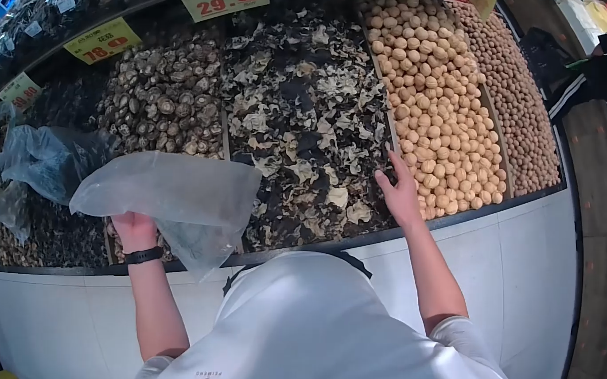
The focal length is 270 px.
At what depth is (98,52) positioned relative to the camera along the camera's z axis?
548 millimetres

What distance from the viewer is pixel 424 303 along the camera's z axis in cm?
44.7

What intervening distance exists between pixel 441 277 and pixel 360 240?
0.263m

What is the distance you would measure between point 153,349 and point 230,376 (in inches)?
9.64

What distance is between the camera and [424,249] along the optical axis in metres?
0.477

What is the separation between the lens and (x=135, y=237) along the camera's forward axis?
39.0 centimetres

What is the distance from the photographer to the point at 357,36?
0.712 m

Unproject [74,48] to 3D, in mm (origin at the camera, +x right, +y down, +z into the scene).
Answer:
(-643, -398, 477)

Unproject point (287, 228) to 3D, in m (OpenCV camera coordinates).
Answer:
(-0.039, 0.093, 0.640)

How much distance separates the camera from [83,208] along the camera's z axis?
0.793 ft

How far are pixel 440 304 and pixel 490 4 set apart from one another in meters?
0.851

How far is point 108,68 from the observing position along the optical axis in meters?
0.654

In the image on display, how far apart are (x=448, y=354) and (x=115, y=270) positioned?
819 mm

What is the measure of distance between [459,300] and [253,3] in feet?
2.725

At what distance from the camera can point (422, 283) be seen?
1.522ft

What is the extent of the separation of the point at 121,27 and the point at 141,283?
62.7 centimetres

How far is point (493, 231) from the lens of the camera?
4.918ft

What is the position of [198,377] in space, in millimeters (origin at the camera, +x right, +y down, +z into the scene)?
(-105, 189, 210)
